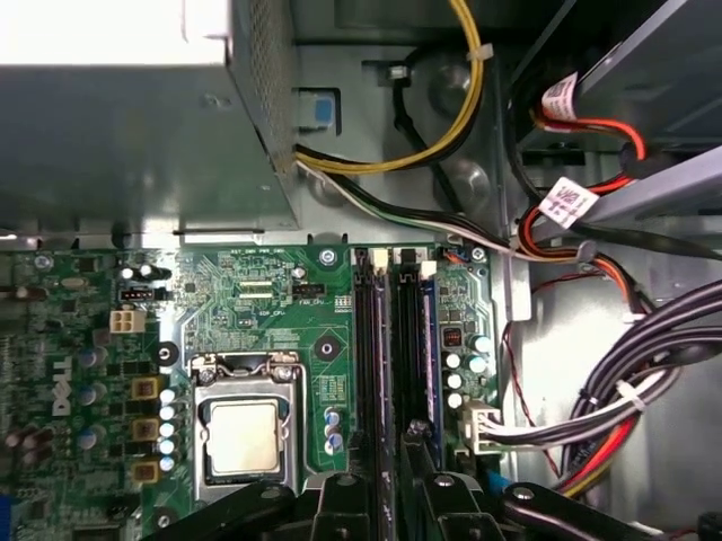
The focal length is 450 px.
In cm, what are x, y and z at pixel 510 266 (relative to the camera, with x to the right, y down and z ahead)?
(7.6, -0.5, 22.4)

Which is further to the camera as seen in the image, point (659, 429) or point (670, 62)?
point (659, 429)

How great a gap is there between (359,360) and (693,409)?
18.5 cm

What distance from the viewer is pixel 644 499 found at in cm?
23.2

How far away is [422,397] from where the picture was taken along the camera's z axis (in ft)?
0.66

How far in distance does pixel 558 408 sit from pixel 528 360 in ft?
0.10

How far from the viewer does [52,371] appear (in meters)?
0.20

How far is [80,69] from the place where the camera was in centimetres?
7.4

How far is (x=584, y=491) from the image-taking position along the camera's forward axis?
0.16 metres

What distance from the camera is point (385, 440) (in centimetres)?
20.2

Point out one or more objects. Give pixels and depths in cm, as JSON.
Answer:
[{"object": "motherboard", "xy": [103, 339], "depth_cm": 20.1}, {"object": "CPU socket", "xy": [243, 433], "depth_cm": 20.0}]

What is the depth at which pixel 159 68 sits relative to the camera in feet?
0.25

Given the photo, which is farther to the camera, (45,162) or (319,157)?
(319,157)

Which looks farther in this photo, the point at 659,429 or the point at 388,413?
the point at 659,429

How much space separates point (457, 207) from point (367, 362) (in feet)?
0.30

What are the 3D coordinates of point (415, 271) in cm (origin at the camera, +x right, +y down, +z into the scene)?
(2.5, -0.3, 20.4)

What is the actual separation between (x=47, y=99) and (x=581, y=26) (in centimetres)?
17.7

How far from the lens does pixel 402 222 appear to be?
213 mm
